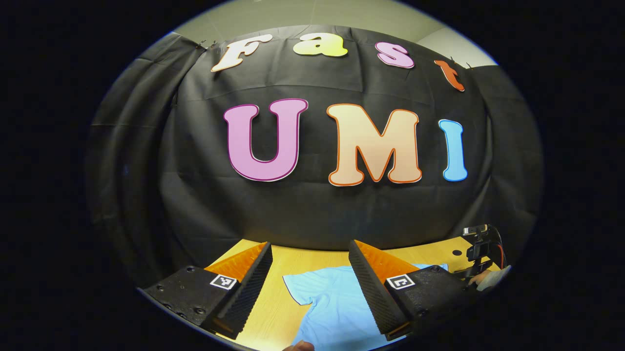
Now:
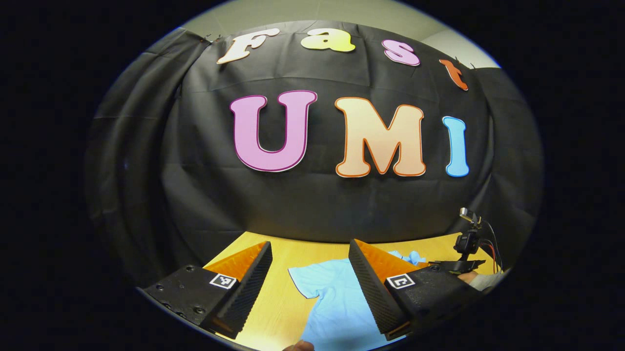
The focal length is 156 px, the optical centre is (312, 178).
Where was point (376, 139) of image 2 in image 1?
[369, 146]
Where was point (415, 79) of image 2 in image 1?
[410, 82]
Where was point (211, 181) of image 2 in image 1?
[208, 190]
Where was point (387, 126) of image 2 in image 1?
[381, 133]
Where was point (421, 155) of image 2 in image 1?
[417, 161]
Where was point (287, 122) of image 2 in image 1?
[279, 131]
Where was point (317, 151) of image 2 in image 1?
[310, 160]
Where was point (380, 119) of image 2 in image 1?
[373, 125]
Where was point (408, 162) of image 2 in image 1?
[403, 169]
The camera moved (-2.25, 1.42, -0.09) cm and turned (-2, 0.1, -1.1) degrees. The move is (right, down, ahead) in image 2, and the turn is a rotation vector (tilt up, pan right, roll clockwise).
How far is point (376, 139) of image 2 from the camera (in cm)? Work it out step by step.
Match in image 1: (369, 146)
Lens distortion: too large to triangulate
Depth by eye: about 45.3 cm
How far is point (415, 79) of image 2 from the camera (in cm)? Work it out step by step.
Match in image 1: (410, 82)
Lens distortion: too large to triangulate
Depth by eye: about 40.5 cm
